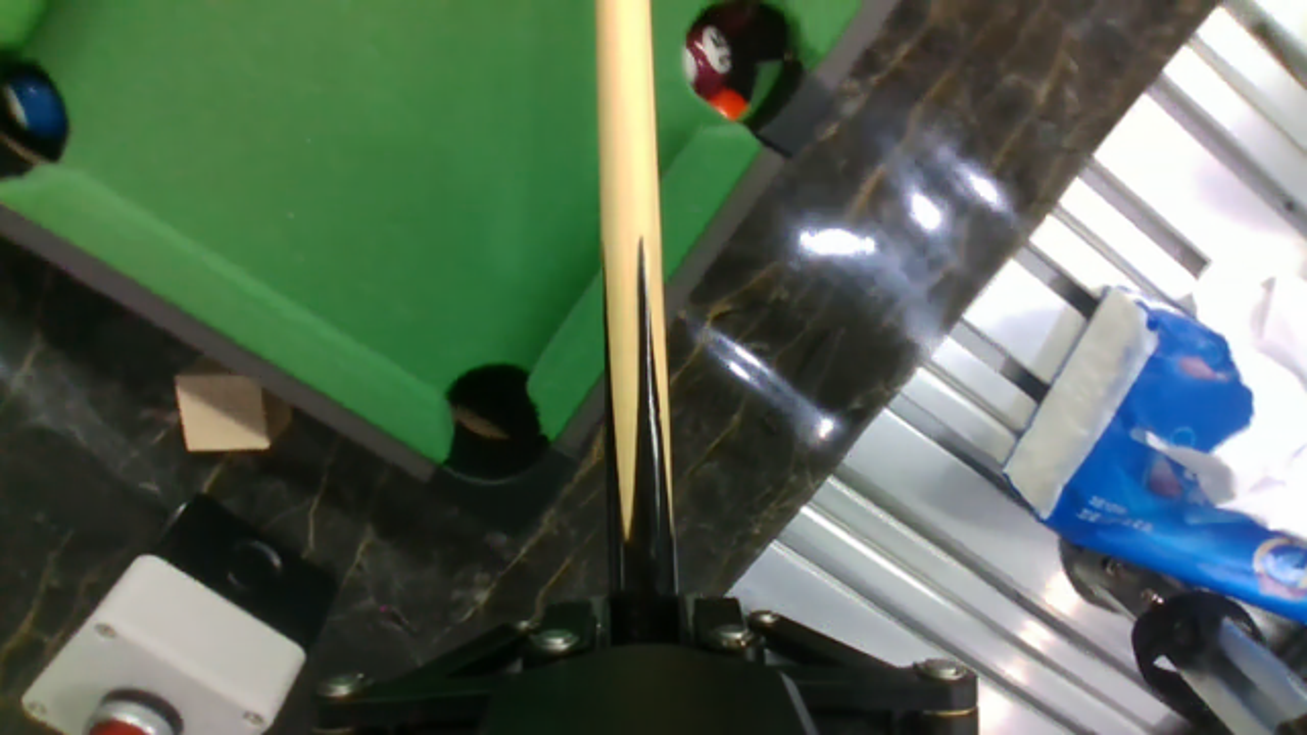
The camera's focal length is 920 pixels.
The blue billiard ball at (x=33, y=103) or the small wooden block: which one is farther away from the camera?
the small wooden block
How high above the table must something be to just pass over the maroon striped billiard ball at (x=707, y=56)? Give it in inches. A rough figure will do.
2 in
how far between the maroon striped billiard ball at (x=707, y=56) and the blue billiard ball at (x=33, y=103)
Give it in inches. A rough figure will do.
8 in
